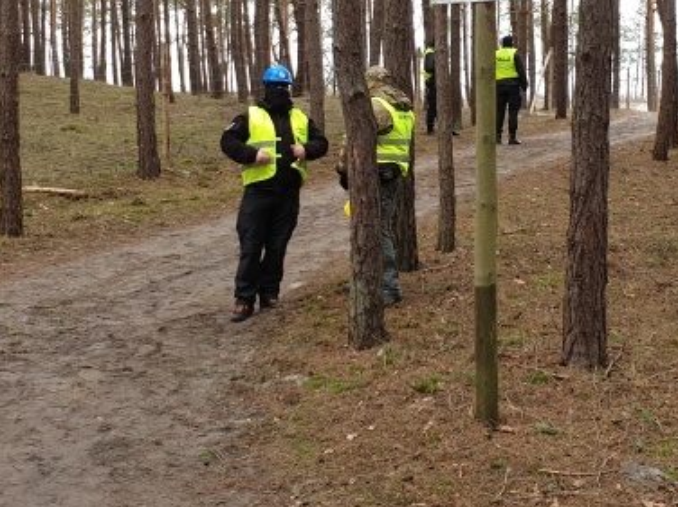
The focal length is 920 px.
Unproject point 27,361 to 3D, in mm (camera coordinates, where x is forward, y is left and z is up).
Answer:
(7313, 2228, -742)

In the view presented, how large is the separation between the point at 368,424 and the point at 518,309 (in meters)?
2.37

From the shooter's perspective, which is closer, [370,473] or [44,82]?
[370,473]

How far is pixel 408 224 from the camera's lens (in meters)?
8.75

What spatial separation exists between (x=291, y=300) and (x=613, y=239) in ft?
12.2

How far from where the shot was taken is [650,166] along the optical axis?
1476 centimetres

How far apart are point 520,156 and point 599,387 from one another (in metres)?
11.6

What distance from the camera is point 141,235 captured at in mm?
12130

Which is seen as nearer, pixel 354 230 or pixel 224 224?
pixel 354 230

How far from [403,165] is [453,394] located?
2.53 m

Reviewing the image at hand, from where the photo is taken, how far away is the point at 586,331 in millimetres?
6098

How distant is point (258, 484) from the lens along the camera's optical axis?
5148 mm

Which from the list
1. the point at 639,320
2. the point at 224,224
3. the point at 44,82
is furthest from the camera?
the point at 44,82

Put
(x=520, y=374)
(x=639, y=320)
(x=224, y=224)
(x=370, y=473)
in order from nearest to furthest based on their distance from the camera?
(x=370, y=473)
(x=520, y=374)
(x=639, y=320)
(x=224, y=224)

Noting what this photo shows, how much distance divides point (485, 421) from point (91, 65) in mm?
55966

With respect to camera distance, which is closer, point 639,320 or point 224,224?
point 639,320

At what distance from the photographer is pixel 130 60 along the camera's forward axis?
3774 centimetres

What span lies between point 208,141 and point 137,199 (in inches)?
236

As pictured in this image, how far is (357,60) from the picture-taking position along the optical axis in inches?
261

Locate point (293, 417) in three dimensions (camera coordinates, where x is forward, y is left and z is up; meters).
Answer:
(5.98, 0.25, -0.98)

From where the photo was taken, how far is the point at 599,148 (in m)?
5.67

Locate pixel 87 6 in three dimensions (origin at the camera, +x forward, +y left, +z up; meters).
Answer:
(49.66, 13.20, 13.18)

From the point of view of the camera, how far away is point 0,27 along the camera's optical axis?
12322 mm
